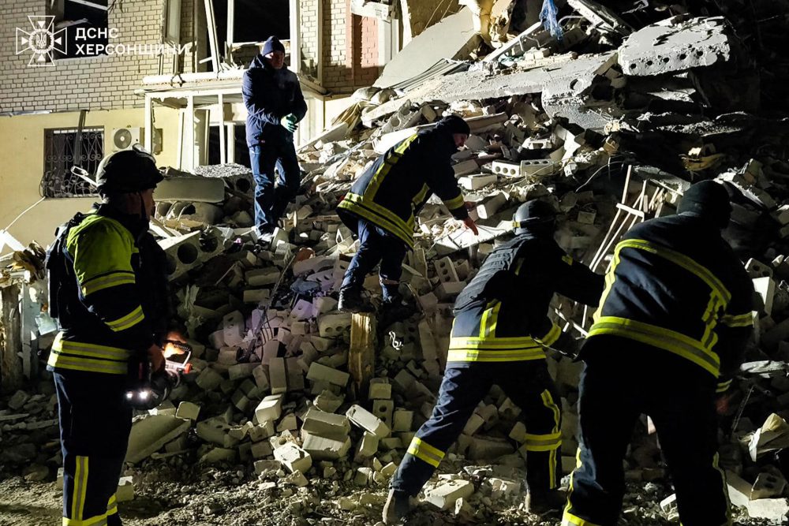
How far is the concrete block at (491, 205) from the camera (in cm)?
572.3
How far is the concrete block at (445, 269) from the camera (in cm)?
544.5
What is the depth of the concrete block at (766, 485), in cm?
360.0
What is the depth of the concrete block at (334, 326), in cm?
494.5
